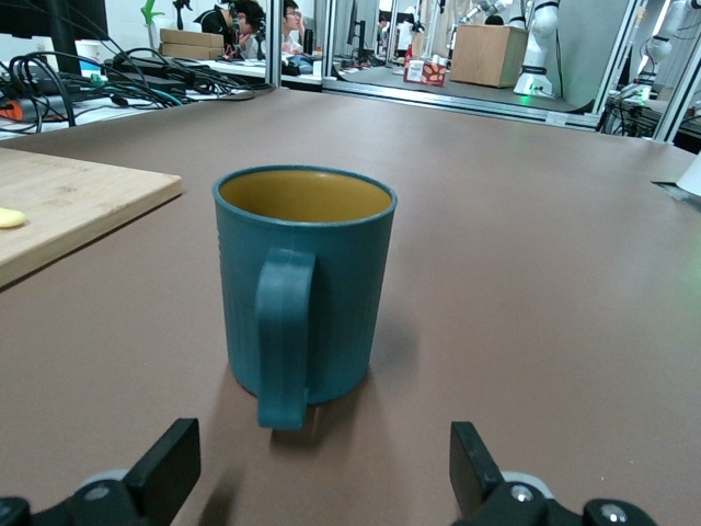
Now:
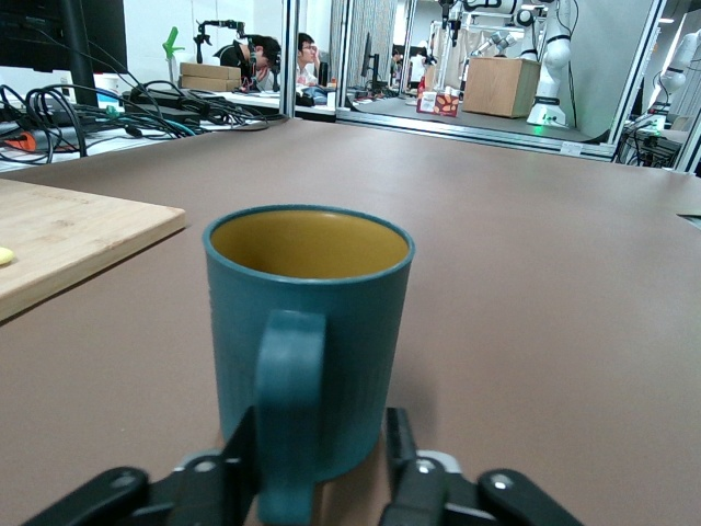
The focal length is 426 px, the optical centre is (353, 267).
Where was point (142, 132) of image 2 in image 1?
[128, 101]
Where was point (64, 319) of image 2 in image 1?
[79, 275]
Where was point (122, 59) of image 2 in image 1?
[102, 25]
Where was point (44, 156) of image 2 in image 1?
[33, 125]
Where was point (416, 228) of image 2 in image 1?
[403, 194]
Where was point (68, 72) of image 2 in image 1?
[48, 39]
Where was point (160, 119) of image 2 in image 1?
[146, 89]
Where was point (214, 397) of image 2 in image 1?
[223, 337]
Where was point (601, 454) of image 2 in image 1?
[559, 380]
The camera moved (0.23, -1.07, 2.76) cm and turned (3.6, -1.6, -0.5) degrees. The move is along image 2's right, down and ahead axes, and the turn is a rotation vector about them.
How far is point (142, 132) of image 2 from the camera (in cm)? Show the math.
In image 1: (128, 101)
Lens distortion: small
With the camera's turn undone = (128, 101) rotated by (-3.6, 1.6, 0.5) degrees = (149, 131)
Disparity in x = 149 - 142 = 7 px, too small to triangulate
Estimated depth ≈ 88.6 cm
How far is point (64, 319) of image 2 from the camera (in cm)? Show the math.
In image 1: (79, 275)
Lens distortion: small
With the camera's turn undone = (79, 275) rotated by (-3.6, 1.6, 0.5) degrees = (95, 299)
Disparity in x = 95 - 64 = 31 px
Pixels from centre = 95 - 353 = -258 px
Depth = (focal length * move right - pixels from centre * move ahead) / disparity = (426 * 0.23 - (-258) * 2.76) / 31 = (97.98 - (-712.08)) / 31 = 810.06 / 31 = 26.1 cm
